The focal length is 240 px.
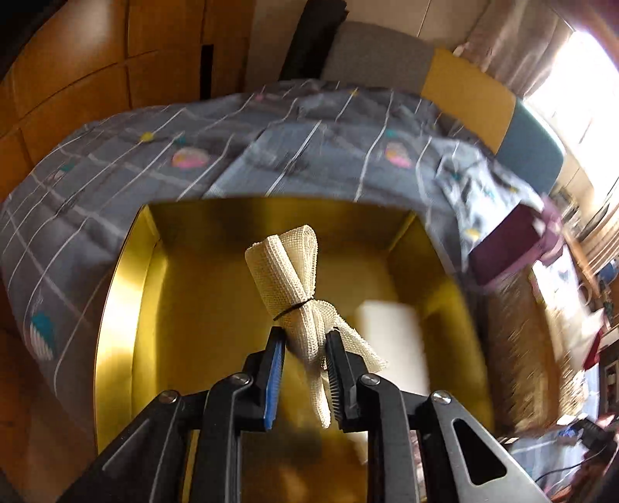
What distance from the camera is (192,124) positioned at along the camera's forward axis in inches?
14.42

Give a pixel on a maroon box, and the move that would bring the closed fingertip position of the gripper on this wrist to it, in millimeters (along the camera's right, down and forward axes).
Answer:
(507, 248), offset (258, -63, 88)

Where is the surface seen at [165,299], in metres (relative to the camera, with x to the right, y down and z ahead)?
(-0.125, 0.026, 0.186)

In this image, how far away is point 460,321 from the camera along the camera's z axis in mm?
172

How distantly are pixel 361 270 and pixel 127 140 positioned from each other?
1.617ft

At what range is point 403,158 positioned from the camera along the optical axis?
400 millimetres

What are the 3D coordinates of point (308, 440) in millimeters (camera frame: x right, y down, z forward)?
(3, 126, 144)

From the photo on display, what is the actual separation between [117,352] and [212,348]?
0.080 metres

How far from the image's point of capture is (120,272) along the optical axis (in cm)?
14.3

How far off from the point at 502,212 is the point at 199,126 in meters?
0.756

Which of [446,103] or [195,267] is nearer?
[195,267]

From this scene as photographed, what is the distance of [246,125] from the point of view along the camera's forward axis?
1.249 ft

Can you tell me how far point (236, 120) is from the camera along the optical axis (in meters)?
0.393

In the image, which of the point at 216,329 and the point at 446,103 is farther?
the point at 446,103

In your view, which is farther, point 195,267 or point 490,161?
point 490,161

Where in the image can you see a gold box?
[128,294]

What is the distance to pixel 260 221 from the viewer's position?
0.221 meters

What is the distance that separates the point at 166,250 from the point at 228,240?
6.7cm

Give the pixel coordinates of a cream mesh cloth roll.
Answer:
[288,271]

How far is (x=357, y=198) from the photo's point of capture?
0.984 feet
